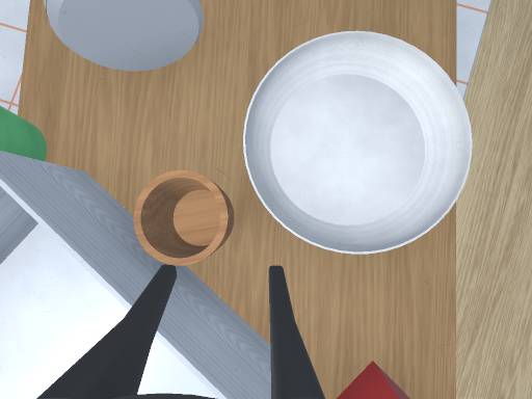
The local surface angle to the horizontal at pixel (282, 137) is 0°.
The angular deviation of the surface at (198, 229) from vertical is 90°.
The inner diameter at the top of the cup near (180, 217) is 4.5 cm.
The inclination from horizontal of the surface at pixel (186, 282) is 90°.
